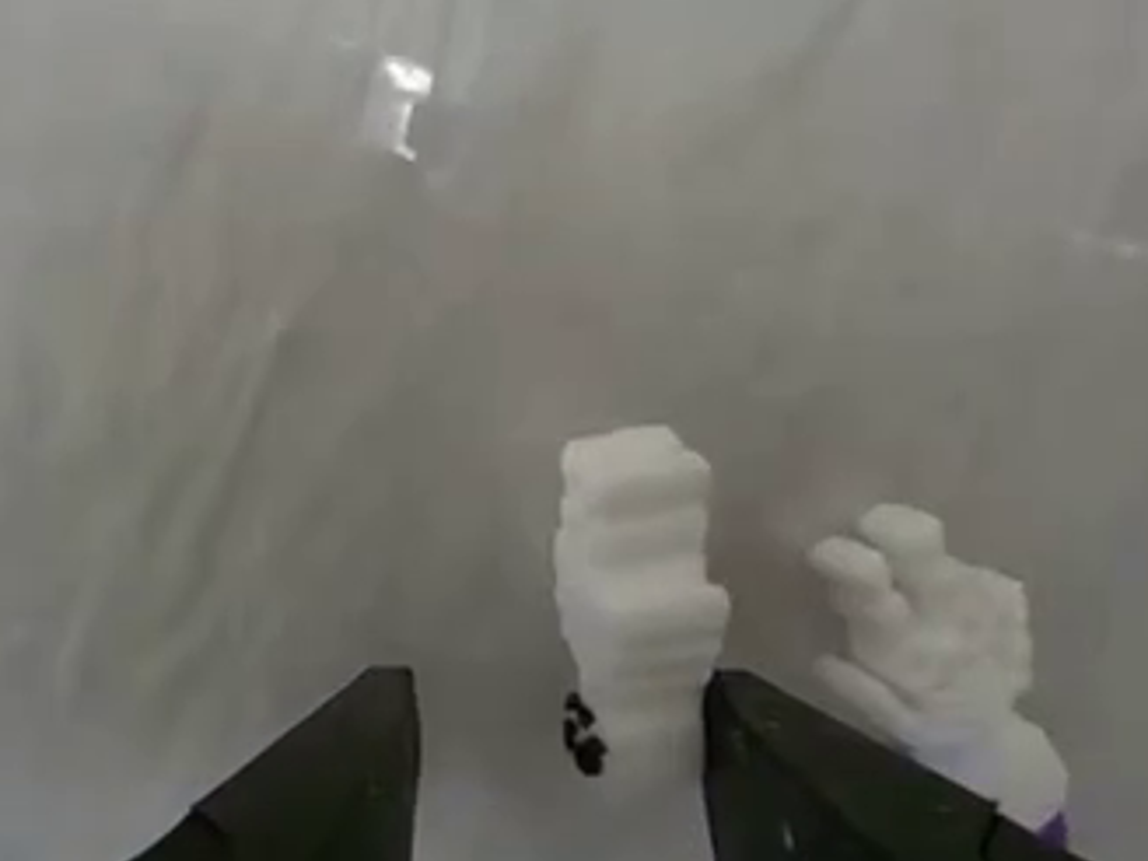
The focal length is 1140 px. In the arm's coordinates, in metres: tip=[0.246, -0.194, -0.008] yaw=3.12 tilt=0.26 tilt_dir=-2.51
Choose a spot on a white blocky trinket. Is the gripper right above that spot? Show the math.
White blocky trinket: at (638, 593)
Spot straight below the gripper: (559, 719)
Error right in the picture ≈ 0.003 m
Error up in the picture ≈ 0.016 m
Picture right, in the arm's axes = (cos(yaw), sin(yaw)) = (cos(3.12), sin(3.12)) = (-1.000, 0.022)
Picture up, in the arm's axes = (-sin(yaw), cos(yaw)) = (-0.022, -1.000)
Move = error right * picture right + error up * picture up = 0.003 * (-1.000, 0.022) + 0.016 * (-0.022, -1.000) = (-0.003, -0.016) m
Goal = tip + move = (0.246, -0.194) + (-0.003, -0.016) = (0.243, -0.210) m
Length of the move = sqrt((-0.003)^2 + (-0.016)^2) = 0.016 m
Lined up (within 0.02 m)? 0.016 < 0.02, so yes
